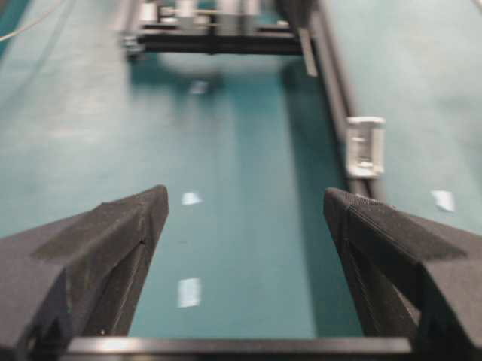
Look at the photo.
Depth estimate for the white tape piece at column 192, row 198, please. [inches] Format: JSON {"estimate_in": 13.1}
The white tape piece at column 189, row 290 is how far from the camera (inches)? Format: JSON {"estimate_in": 11.2}
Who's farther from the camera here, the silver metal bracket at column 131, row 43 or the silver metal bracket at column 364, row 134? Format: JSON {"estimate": "silver metal bracket at column 131, row 43"}
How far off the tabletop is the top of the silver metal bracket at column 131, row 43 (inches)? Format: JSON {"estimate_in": 1.2}
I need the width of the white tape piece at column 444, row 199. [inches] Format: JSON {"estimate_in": 0.5}
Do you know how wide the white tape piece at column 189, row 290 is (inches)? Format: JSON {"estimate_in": 0.5}
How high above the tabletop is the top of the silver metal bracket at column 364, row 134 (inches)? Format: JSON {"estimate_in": 2.5}
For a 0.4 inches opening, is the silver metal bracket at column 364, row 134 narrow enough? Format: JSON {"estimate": false}
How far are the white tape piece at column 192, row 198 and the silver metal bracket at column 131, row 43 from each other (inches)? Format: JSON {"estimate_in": 6.6}
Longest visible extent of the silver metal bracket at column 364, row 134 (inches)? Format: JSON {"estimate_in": 1.5}
